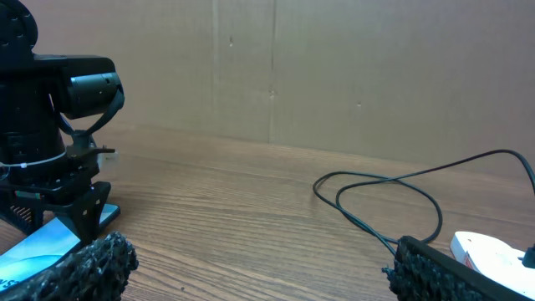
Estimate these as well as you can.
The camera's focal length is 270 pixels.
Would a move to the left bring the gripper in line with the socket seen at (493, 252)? no
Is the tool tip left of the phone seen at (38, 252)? no
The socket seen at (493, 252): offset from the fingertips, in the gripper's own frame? right by 10.3 in, down by 6.5 in, forward by 6.4 in
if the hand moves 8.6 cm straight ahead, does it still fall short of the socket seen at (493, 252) yes
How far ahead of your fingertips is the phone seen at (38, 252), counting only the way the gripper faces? 6.1 in
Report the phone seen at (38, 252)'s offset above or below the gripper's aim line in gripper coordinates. down by 6.4 in
